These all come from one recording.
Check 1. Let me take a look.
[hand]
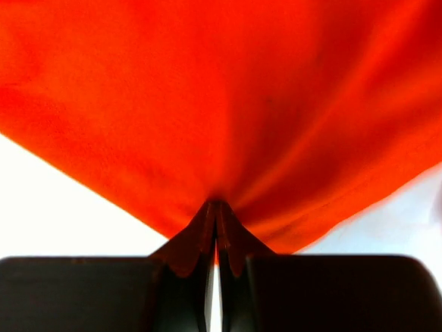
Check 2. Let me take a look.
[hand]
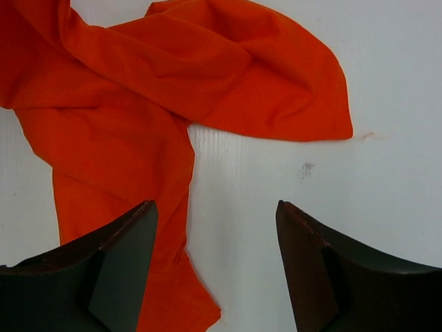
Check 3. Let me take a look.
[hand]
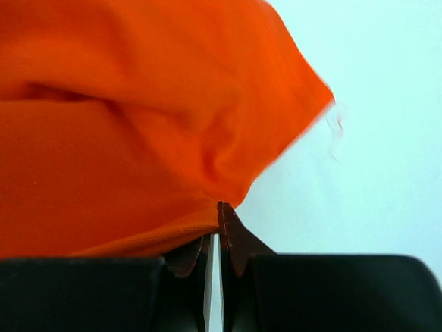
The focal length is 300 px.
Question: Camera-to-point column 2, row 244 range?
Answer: 13.7 centimeters

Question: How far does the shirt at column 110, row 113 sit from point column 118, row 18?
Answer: 4.6 centimeters

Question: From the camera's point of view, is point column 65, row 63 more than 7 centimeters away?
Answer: Yes

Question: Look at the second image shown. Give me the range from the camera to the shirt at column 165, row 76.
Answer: 28.0 centimeters

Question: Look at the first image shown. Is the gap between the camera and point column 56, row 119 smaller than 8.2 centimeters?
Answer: No

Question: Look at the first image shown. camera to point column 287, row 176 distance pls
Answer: 13.1 centimeters

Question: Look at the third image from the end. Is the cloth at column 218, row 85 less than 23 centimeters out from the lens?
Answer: Yes

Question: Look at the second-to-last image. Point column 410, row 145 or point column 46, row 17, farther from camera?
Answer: Point column 410, row 145

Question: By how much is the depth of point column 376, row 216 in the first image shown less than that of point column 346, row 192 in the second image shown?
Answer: 19.4 centimeters

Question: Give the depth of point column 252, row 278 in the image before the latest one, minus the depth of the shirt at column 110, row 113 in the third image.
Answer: 18.4 centimeters

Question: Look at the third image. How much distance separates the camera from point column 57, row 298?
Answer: 3.0 centimeters

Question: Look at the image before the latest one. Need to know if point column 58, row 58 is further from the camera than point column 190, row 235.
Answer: No

